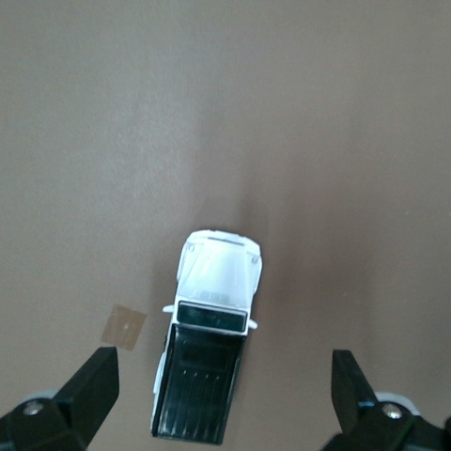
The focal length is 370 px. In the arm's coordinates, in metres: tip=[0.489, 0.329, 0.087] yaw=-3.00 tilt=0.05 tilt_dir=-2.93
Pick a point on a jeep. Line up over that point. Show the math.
Jeep: pixel (209, 331)
Where the gripper would land: (229, 313)
Gap right in the picture ≈ -0.011 m
Gap up in the picture ≈ -0.009 m
Picture right, in the arm's axes = (cos(yaw), sin(yaw)) = (cos(-3.00), sin(-3.00)) = (-0.990, -0.141)
Picture up, in the arm's axes = (-sin(yaw), cos(yaw)) = (0.141, -0.990)
Move = gap right × picture right + gap up × picture up = -0.011 × (-0.990, -0.141) + (-0.009) × (0.141, -0.990) = (0.010, 0.010) m
New position = tip + move = (0.489, 0.329) + (0.010, 0.010) = (0.499, 0.339) m
Distance to move = √(0.010² + 0.010²) = 0.014 m
Lined up before the move (within 0.02 m)? 0.014 < 0.02, so yes
